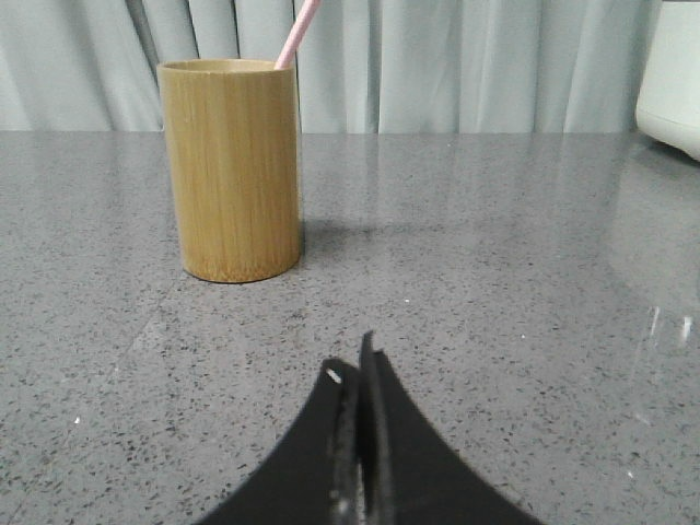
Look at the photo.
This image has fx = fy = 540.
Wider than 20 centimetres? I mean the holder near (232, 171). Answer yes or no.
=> no
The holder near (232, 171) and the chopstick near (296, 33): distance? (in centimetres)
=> about 9.2 centimetres
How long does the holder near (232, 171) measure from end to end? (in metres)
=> about 0.149 metres
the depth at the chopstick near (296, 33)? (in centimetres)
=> about 32.4 centimetres
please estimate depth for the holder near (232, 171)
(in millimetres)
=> about 316 millimetres
